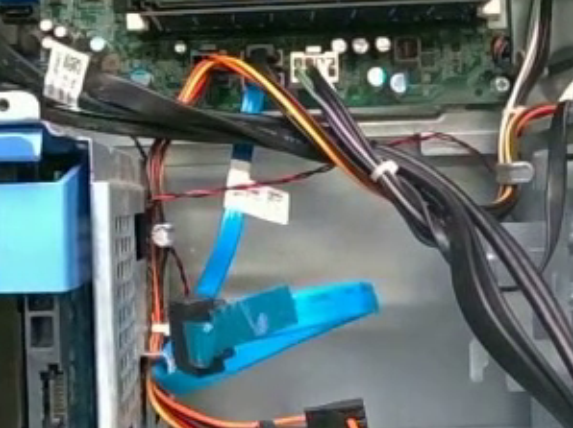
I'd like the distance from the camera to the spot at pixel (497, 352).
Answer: The camera is 21.8 cm from the spot at pixel (497, 352).
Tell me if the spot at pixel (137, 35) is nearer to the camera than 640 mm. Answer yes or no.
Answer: Yes
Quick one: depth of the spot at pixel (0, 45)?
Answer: Its depth is about 25.6 cm.
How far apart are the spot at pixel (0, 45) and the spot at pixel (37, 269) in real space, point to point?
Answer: approx 11.4 cm
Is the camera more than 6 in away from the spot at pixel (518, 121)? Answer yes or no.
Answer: Yes
